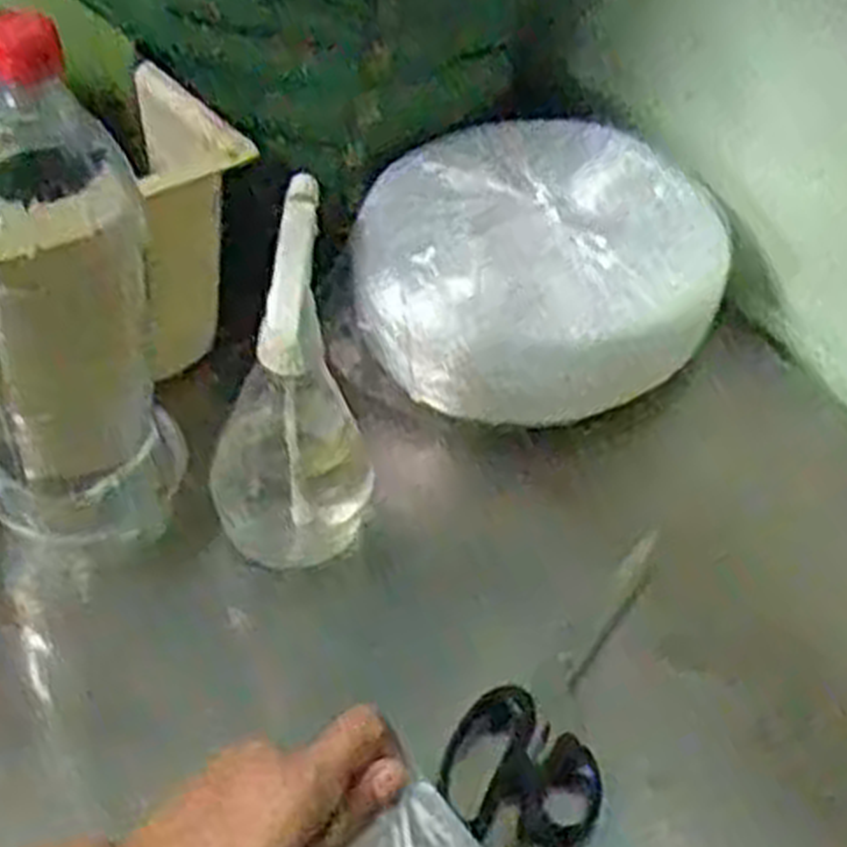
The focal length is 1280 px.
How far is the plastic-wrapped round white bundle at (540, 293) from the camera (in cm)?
82.3
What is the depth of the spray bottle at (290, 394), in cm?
67.5
